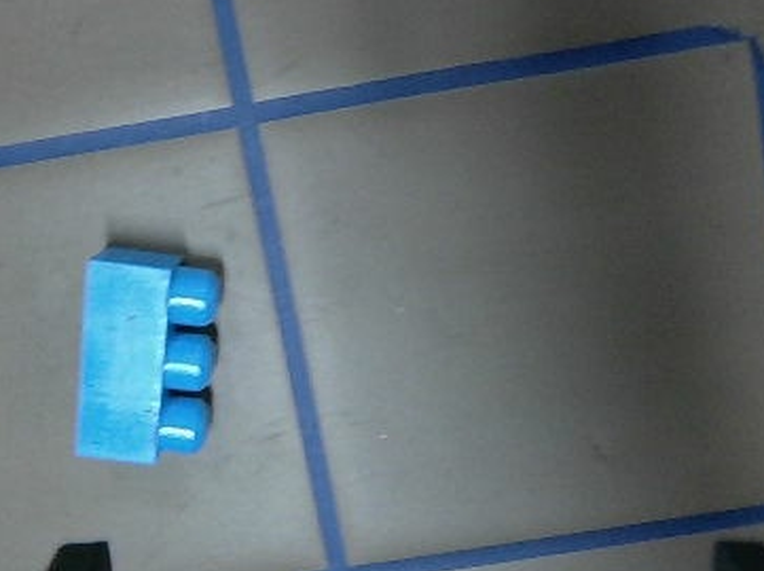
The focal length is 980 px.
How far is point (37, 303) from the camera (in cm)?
46.9
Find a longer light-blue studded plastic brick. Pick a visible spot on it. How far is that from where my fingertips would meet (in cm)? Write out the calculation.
Where the fingertips would meet: at (418, 557), depth ≈ 16.0 cm
Longer light-blue studded plastic brick: at (147, 366), depth ≈ 43.8 cm
Ahead = object depth - fingertip depth = 43.8 - 16.0 = 27.8 cm
Right of the fingertips ≈ -10.1 cm
Down from the fingertips ≈ 1.6 cm
Total distance = sqrt(ahead^2 + right^2 + down^2) = sqrt(27.8^2 + (-10.1)^2 + 1.6^2) = 29.6 cm
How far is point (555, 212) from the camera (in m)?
0.458
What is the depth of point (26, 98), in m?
0.453
